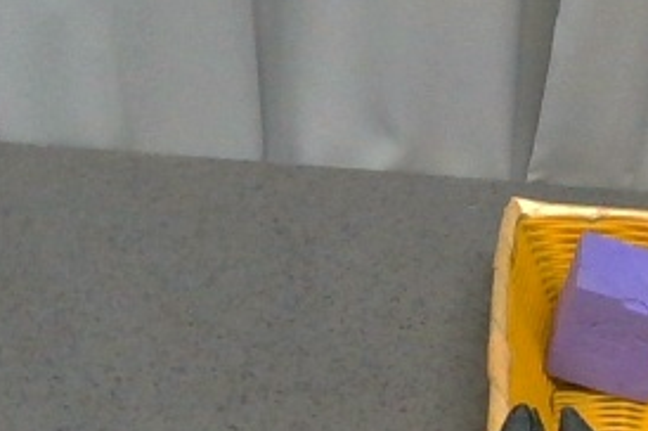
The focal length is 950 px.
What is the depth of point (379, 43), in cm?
66.3
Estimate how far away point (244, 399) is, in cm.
50.3
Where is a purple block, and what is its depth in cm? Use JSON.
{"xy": [620, 313], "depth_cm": 47.6}
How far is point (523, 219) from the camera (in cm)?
56.2
